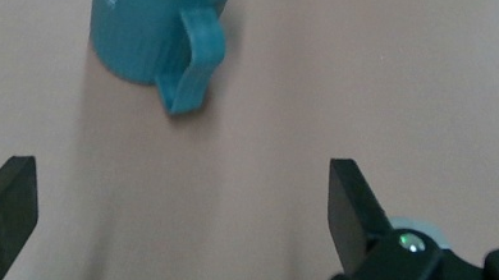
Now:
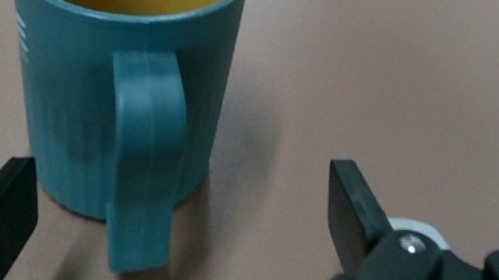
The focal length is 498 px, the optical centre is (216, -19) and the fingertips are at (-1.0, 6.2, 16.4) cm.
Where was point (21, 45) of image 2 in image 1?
out of view
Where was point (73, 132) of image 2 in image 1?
[144, 43]
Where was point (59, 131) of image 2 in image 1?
[134, 41]
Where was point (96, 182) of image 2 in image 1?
[152, 65]
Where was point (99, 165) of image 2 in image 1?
[156, 57]
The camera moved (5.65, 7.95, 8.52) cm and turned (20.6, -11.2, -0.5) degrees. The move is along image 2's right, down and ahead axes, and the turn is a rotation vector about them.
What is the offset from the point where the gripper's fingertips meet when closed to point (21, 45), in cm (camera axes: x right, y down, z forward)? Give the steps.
Same point in image 1: out of view, so can't triangulate
Depth ≈ 16.2 cm
Right of the camera = (x − centre x) × depth / focal length = (21 − 216) × 16.2 / 498 = -6.3 cm
Down from the camera = (y − centre y) × depth / focal length = (45 − (-19)) × 16.2 / 498 = 2.1 cm
Offset = (right, down, depth) − fingertips = (-6.3, 2.1, 16.2) − (-1.0, 6.2, 16.4) = (-5.3, -4.1, -0.2) cm
Between the fingers? no
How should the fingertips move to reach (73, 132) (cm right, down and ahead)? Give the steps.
Same point in image 1: (144, 43)
Lens distortion: small
Without the rotation = (144, 43) rotated by (-20.6, 11.2, 0.5) degrees = (239, 241)
Disparity in x = 239 − 73 = 166 px
Pixels from centre = 239 − 216 = 23 px
Depth = (focal length × move right − pixels from centre × move ahead) / disparity = (498 × 5.65 − 23 × 8.52) / 166 = (2813.7 − 195.96) / 166 = 2617.74 / 166 = 15.8 cm
Right of the camera = (x − centre x) × depth / focal length = (73 − 216) × 15.8 / 498 = -4.5 cm
Down from the camera = (y − centre y) × depth / focal length = (132 − (-19)) × 15.8 / 498 = 4.8 cm
Offset = (right, down, depth) − fingertips = (-4.5, 4.8, 15.8) − (-1.0, 6.2, 16.4) = (-3.5, -1.4, -0.6) cm
Between the fingers? maybe
